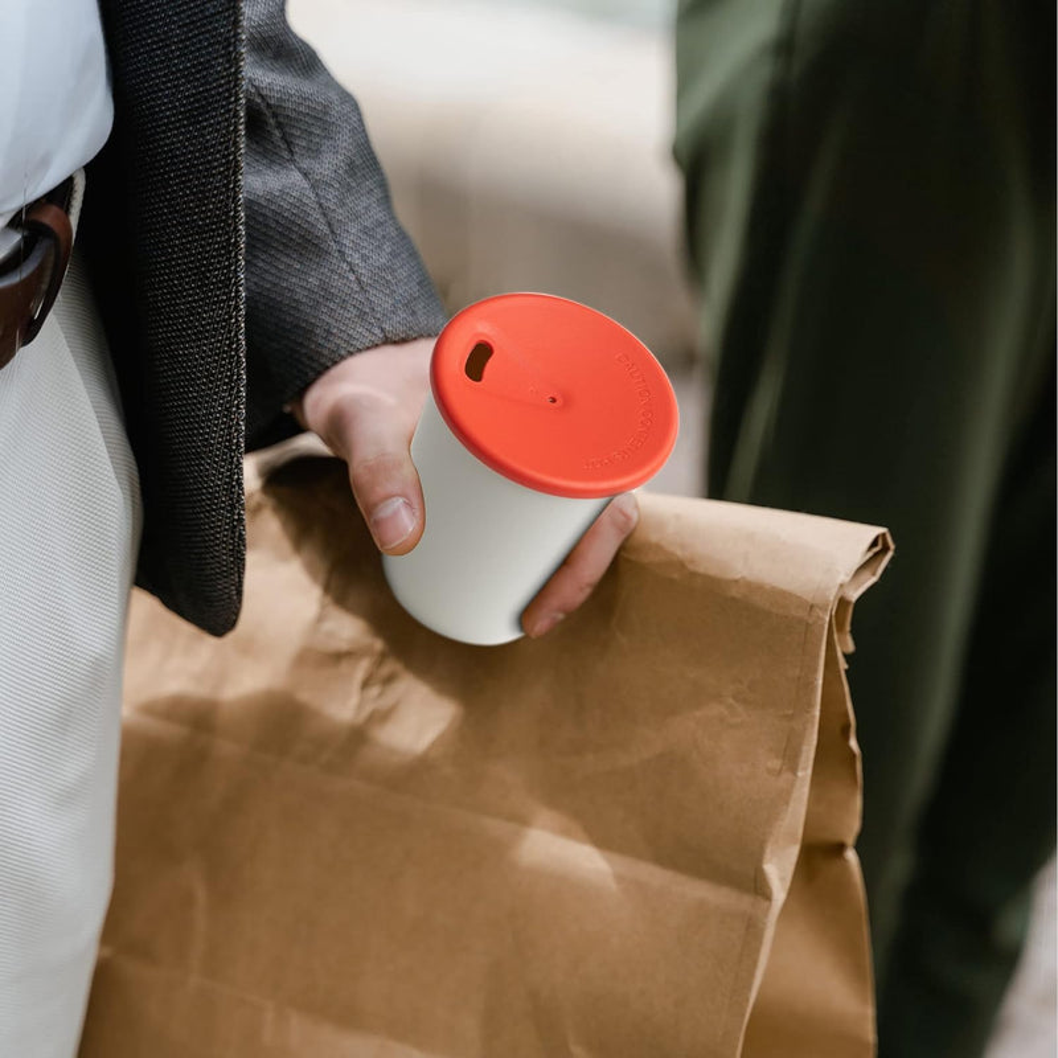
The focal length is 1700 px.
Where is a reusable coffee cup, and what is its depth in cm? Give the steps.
Position in the image: (523, 455)
Endpoints: (438, 630), (591, 310)
Size in the image = √((591 − 438)² + (630 − 310)²) = 355 px
Physical size ≈ 12.3 cm
Depth = focal length × physical size ÷ size in the image = 1700 × 12.3 ÷ 355 = 58.9 cm
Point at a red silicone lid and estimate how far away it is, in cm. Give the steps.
Position in the image: (553, 394)
Endpoints: (439, 339), (669, 450)
Size in the image = √((669 − 439)² + (450 − 339)²) = 255 px
Physical size ≈ 8.7 cm
Depth = focal length × physical size ÷ size in the image = 1700 × 8.7 ÷ 255 = 58.0 cm
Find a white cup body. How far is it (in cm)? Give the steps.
Position in the image: (480, 540)
Endpoints: (430, 394), (488, 643)
Size in the image = √((488 − 430)² + (643 − 394)²) = 256 px
Physical size ≈ 9.1 cm
Depth = focal length × physical size ÷ size in the image = 1700 × 9.1 ÷ 256 = 60.4 cm
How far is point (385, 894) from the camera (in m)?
0.63
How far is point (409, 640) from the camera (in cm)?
66.1
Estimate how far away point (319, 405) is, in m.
0.67
